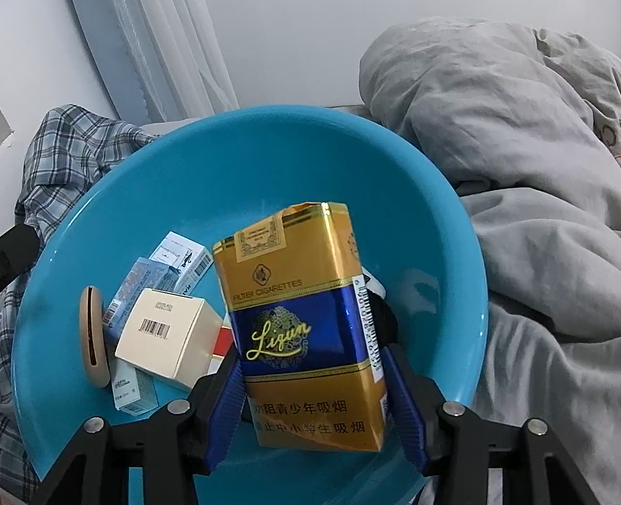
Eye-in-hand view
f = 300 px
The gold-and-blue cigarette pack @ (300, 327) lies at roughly 9 centimetres from the camera.
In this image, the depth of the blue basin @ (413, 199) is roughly 17 centimetres.
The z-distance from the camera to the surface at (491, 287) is 15 centimetres.
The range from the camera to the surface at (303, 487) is 13 centimetres.
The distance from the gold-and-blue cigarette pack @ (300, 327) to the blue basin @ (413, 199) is 12 centimetres.
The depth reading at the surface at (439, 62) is 20 centimetres.
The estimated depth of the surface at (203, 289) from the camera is 26 centimetres.
